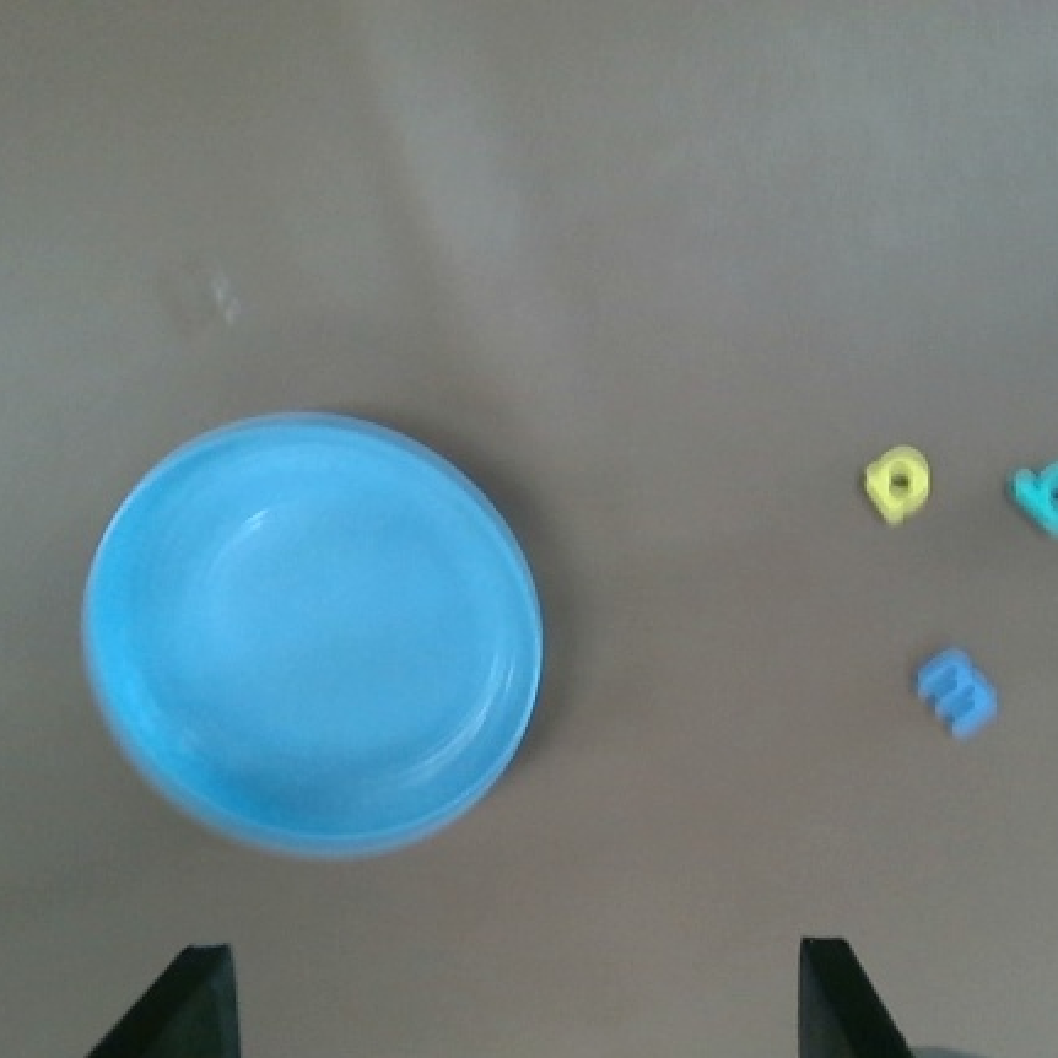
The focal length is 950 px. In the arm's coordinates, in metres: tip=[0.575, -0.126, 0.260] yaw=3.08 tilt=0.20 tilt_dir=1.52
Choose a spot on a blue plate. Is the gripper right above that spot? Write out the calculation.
Blue plate: at (315, 619)
Going straight down, the gripper lands at: (556, 566)
Error right in the image ≈ -0.109 m
Error up in the image ≈ -0.022 m
Image right, in the arm's axes = (cos(yaw), sin(yaw)) = (cos(3.08), sin(3.08)) = (-0.998, 0.062)
Image up, in the arm's axes = (-sin(yaw), cos(yaw)) = (-0.062, -0.998)
Move = error right * image right + error up * image up = -0.109 * (-0.998, 0.062) + (-0.022) * (-0.062, -0.998) = (0.110, 0.015) m
Target = tip + move = (0.575, -0.126) + (0.110, 0.015) = (0.685, -0.111) m
Length of the move = sqrt(0.110^2 + 0.015^2) = 0.111 m
Lined up (within 0.02 m)? 0.111 >= 0.02, so no
